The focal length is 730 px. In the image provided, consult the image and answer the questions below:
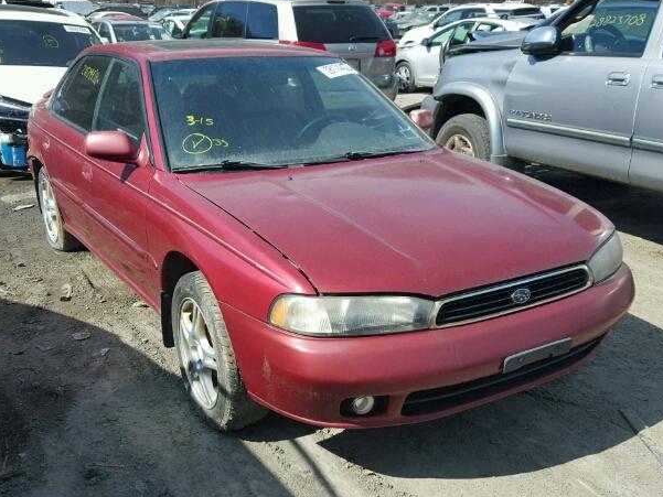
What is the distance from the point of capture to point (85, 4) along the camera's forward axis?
31564 millimetres

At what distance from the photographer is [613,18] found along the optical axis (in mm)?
5536

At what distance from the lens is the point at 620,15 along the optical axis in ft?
18.0

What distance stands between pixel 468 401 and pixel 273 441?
902mm

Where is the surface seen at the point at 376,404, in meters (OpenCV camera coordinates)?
(0.17, 0.59, 2.72)

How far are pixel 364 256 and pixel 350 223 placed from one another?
28 cm

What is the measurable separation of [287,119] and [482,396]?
1828 millimetres

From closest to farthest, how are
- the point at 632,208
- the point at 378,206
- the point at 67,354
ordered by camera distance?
the point at 378,206 → the point at 67,354 → the point at 632,208

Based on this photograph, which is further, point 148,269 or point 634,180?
point 634,180

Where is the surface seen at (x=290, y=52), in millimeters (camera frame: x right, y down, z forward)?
(-241, -1162, 4309)

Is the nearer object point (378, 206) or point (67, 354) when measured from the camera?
point (378, 206)

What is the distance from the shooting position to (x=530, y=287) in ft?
9.27

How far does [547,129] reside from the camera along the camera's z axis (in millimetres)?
5747

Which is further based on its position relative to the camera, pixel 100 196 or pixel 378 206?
pixel 100 196

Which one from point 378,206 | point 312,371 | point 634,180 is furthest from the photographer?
point 634,180

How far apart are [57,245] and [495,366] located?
397 cm

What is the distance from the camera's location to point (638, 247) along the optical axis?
5.55 m

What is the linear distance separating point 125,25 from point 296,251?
13617 mm

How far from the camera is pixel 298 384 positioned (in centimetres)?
261

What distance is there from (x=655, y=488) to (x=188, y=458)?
1.88 m

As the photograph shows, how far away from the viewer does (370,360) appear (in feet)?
8.35

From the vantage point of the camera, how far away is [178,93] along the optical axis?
12.5 feet

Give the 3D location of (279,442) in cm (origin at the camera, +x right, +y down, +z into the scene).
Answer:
(-23, 85, 317)
